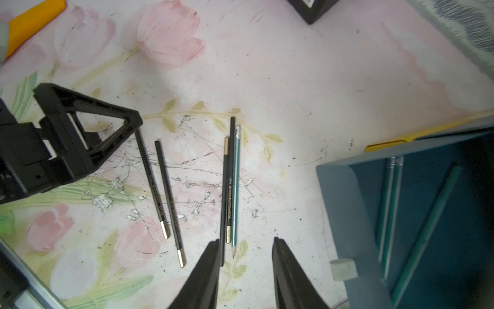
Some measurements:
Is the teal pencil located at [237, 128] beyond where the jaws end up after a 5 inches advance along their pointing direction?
yes
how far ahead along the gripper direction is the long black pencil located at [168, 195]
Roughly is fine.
5 inches
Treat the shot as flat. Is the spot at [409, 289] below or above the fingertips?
below
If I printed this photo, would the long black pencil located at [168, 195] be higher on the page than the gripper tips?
yes
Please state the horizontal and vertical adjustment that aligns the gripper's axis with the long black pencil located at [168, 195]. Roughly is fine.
4 inches to the left, then 3 inches down
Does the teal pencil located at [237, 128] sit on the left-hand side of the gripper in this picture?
yes
